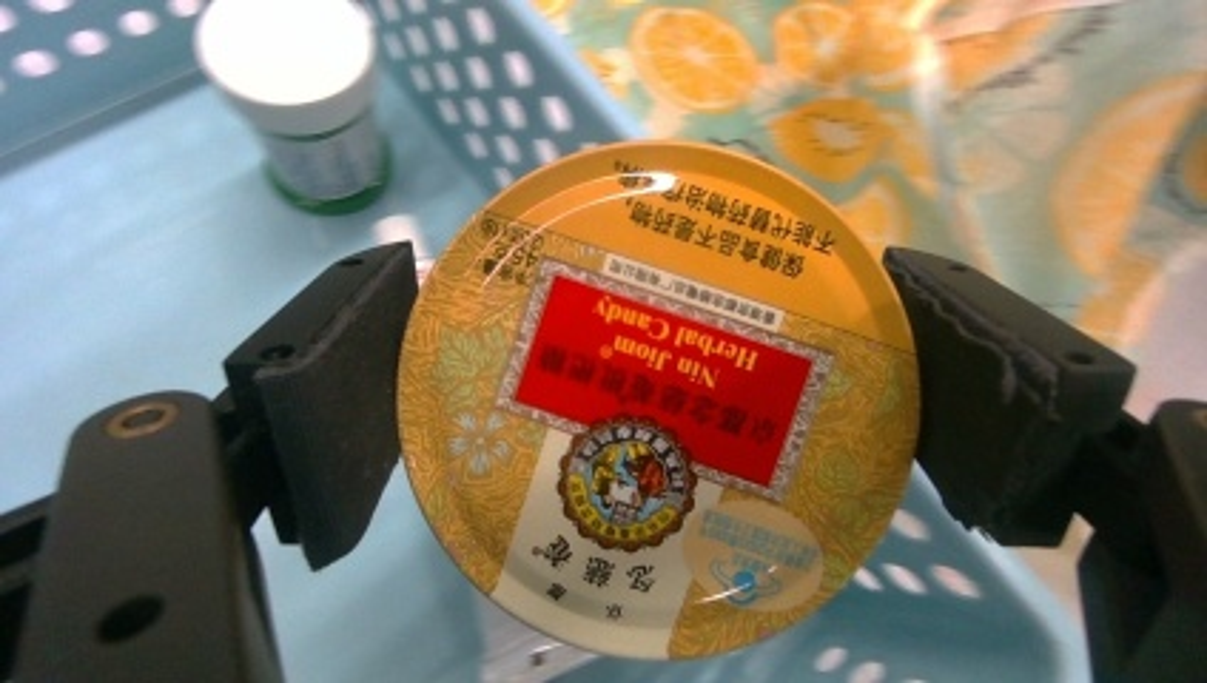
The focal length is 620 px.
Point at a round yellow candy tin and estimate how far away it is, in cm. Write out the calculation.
Position in the image: (659, 365)
Edges: (399, 399), (918, 399)
Size in pixels = 918 - 399 = 519 px
Real size ~ 6.3 cm
Depth = focal length * real size / size in pixels = 620 * 6.3 / 519 = 7.5 cm
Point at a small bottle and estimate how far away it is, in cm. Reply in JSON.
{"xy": [286, 49], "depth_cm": 15.1}
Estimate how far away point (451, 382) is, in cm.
7.5
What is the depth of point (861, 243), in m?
0.075
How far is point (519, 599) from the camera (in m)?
0.076
